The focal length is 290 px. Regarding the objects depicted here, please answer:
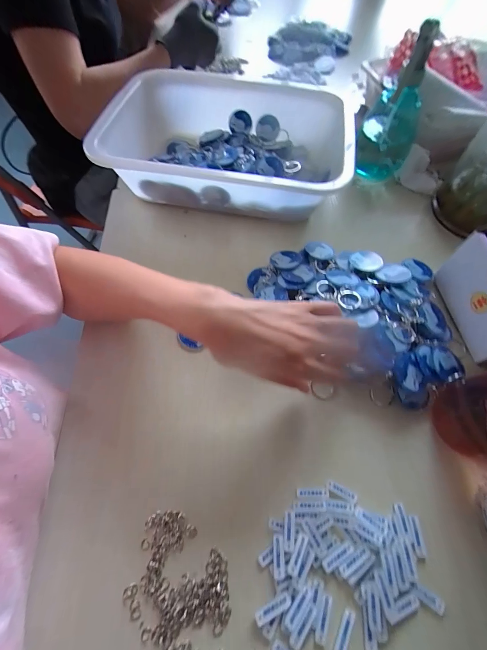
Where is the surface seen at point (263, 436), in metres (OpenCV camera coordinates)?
(0.020, 0.108, 0.278)

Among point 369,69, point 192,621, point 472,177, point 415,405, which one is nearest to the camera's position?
point 192,621

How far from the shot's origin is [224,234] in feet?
1.496

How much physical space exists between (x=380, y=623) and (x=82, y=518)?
25.6 cm

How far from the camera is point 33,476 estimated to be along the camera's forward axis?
20.7 centimetres

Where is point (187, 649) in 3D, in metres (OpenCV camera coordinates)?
(-0.042, 0.243, 0.215)

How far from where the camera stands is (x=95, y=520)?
25.4 centimetres

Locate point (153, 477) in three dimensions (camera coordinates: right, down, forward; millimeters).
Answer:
(-84, 143, 270)

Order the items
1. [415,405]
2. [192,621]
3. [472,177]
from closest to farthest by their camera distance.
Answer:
[192,621] < [415,405] < [472,177]

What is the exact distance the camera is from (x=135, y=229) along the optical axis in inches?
19.01

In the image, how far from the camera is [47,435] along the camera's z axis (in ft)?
0.741

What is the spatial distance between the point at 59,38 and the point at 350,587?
0.745 m

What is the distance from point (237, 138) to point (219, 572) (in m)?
0.558

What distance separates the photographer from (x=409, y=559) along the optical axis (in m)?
0.238

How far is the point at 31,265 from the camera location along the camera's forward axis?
257mm

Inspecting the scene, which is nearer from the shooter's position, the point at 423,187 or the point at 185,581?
the point at 185,581

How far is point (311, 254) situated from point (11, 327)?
0.326 meters

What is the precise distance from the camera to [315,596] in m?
0.229

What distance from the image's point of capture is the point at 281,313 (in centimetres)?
24.7

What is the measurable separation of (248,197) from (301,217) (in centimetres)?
8.2

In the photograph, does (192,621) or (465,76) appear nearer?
(192,621)

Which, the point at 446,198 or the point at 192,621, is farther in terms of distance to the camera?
the point at 446,198

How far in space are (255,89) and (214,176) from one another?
0.683 ft
